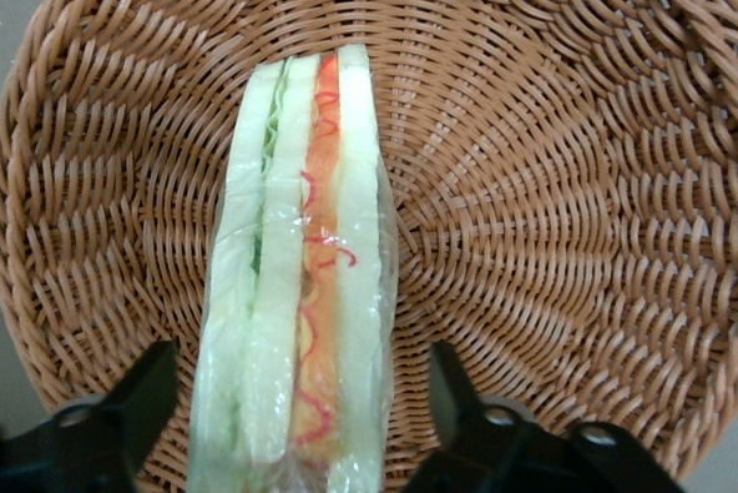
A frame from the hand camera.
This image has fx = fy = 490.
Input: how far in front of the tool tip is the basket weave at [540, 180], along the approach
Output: It's 2 inches.
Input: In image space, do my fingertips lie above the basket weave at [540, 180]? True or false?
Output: False.
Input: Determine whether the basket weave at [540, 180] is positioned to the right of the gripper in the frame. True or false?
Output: true
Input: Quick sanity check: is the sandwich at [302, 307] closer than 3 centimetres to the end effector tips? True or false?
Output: false
